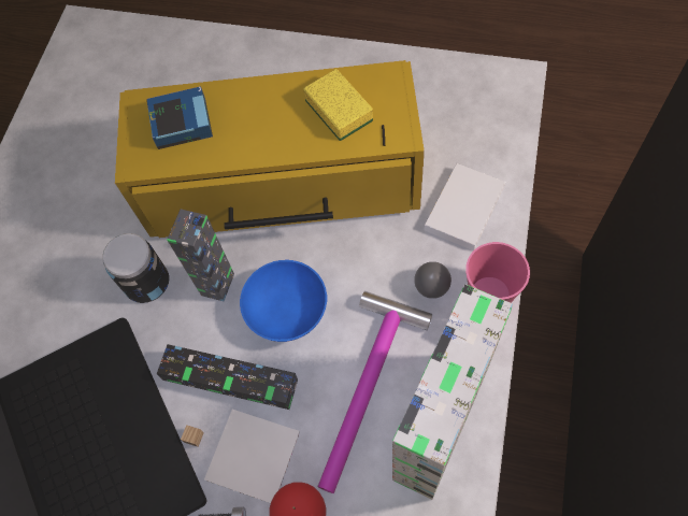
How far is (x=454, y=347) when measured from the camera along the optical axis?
83.4 centimetres

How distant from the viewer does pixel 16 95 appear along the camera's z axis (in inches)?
92.00

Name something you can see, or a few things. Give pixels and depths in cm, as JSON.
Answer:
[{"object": "laptop", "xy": [91, 435], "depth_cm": 107.8}, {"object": "box", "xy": [228, 376], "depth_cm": 107.9}]

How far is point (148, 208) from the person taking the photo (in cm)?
112.1

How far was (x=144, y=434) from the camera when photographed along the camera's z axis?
3.525 feet

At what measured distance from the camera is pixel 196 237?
3.269 ft

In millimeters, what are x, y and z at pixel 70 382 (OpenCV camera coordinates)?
(-413, 188, 1115)

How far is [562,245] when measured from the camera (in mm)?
1999

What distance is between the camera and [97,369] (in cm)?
112.2

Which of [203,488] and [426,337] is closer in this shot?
[203,488]

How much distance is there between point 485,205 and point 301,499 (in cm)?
54.0

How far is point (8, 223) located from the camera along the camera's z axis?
4.125ft

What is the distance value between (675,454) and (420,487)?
360 mm

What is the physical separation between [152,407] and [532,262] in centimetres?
121.0

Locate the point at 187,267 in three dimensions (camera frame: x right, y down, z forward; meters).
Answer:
(-0.227, 0.013, 1.072)

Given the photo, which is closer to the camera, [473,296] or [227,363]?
[473,296]

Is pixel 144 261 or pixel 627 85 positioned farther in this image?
pixel 627 85

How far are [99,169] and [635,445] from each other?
1023 mm
